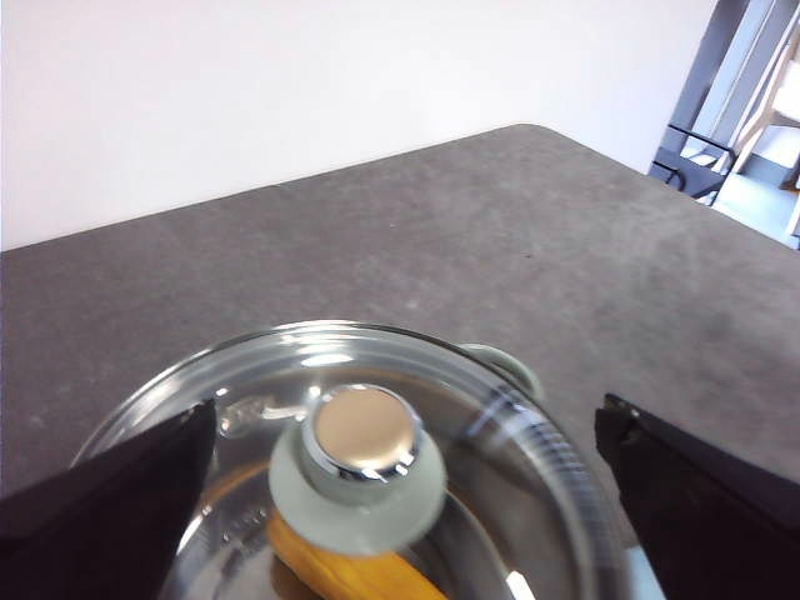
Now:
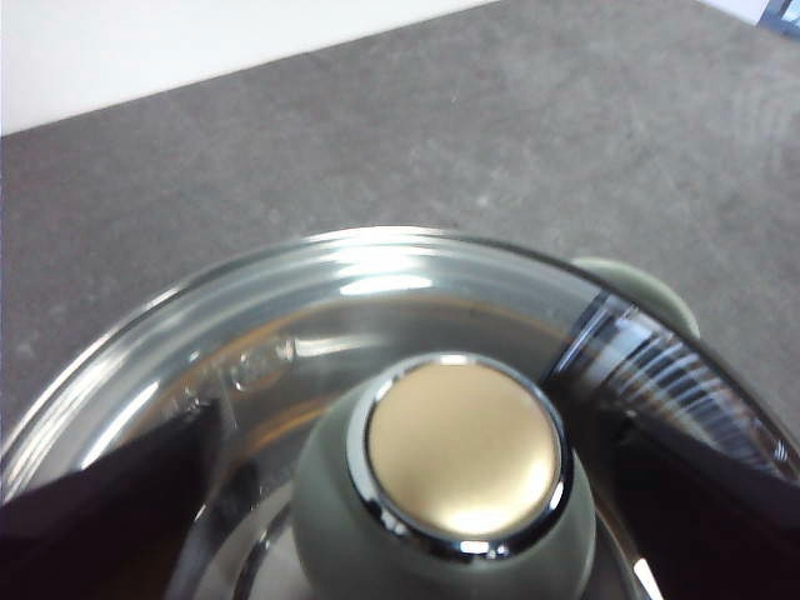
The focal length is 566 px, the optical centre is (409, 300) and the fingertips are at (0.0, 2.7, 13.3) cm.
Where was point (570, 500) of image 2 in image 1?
[421, 456]
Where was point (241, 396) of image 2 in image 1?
[224, 440]
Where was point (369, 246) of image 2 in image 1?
[319, 332]
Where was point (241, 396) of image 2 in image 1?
[224, 440]
